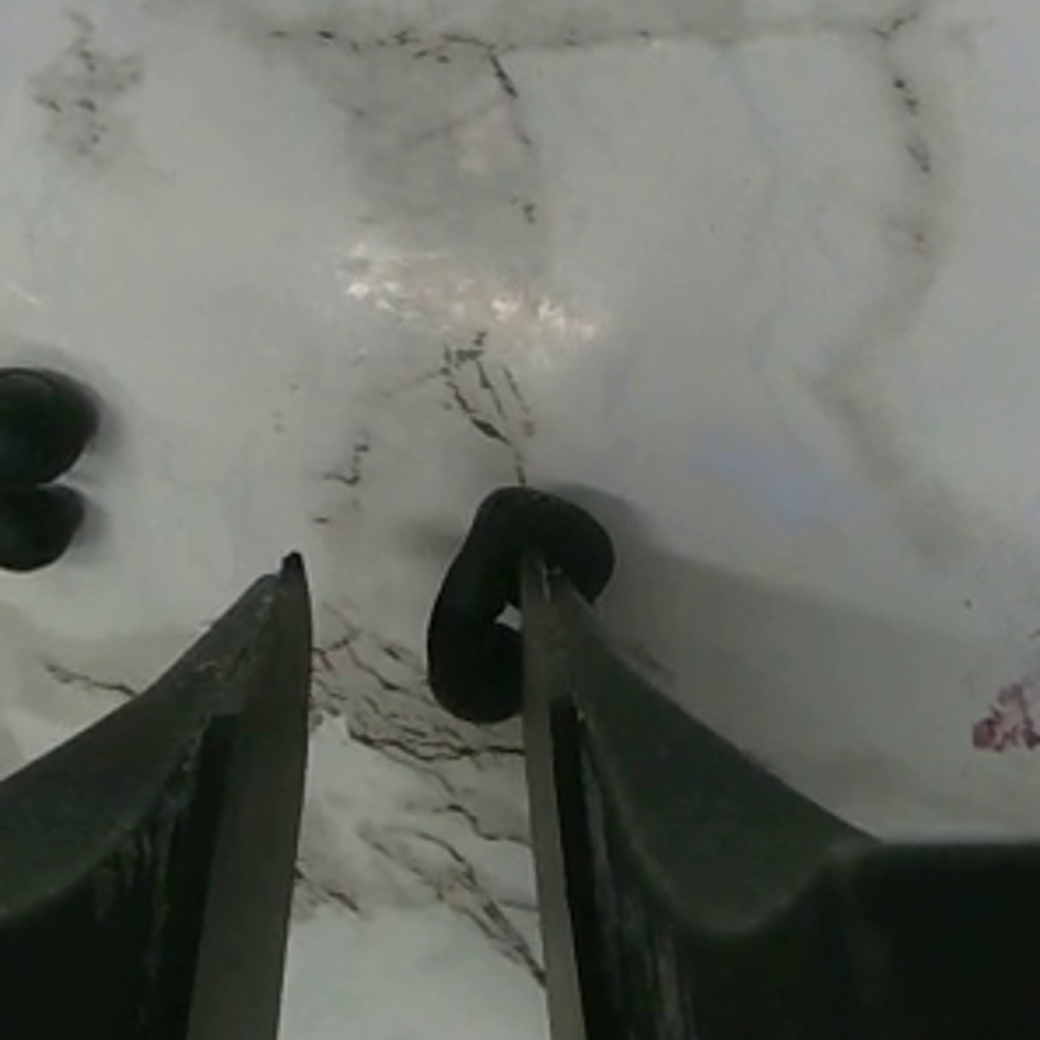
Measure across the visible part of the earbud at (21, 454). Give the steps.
True size ≈ 2.6 cm
Edges: (21, 369), (21, 569)
Apparent size = 569 − 369 = 200 px
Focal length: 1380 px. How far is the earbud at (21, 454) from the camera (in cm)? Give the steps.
Depth = focal length × true size ÷ apparent size = 1380 × 2.6 ÷ 200 = 17.9 cm
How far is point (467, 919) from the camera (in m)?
0.182
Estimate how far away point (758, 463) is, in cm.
15.2
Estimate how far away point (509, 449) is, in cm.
16.1
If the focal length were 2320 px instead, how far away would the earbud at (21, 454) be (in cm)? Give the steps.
Depth = focal length × true size ÷ apparent size = 2320 × 2.6 ÷ 200 = 30.2 cm
